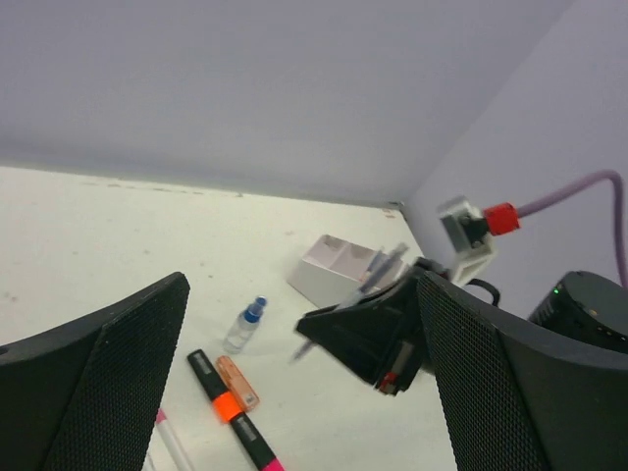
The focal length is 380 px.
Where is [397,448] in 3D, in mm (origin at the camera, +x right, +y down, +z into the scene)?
(121, 327, 589)

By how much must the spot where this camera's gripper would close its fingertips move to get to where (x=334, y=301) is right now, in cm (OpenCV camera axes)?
(3.3, 8.6, 51.9)

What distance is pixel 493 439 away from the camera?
90 millimetres

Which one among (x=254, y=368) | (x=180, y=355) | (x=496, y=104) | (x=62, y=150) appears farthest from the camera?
(x=496, y=104)

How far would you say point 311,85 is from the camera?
0.687 metres

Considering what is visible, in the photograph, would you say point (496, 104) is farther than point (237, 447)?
Yes

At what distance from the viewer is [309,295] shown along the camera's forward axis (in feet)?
2.271

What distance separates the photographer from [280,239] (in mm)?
766

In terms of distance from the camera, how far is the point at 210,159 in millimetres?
750

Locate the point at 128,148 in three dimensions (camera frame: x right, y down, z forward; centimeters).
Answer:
(-34.0, -15.9, 67.3)

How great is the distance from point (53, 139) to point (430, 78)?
2.263ft

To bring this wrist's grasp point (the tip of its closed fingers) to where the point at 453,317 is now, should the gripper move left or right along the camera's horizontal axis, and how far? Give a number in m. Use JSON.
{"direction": "right", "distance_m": 0.048}

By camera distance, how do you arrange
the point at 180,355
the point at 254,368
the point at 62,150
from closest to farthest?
the point at 180,355 < the point at 254,368 < the point at 62,150

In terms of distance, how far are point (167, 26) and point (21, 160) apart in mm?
336

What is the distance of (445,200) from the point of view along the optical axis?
3.154 ft

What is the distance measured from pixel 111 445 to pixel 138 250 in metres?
0.570

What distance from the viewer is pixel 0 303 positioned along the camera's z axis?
47.8cm

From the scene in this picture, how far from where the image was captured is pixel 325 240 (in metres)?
0.731

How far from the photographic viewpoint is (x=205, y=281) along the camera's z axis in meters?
0.630

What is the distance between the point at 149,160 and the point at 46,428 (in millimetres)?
712

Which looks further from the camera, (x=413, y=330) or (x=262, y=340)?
(x=262, y=340)

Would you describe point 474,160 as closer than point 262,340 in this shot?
No

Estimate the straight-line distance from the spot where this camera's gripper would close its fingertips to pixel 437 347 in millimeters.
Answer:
53

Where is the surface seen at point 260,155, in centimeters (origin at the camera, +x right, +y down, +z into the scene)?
(-12.2, -16.9, 78.2)

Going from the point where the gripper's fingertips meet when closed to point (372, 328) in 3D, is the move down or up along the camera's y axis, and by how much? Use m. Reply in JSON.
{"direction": "down", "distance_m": 0.046}

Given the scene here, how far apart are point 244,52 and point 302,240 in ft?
1.198

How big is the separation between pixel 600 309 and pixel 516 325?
7.01 inches
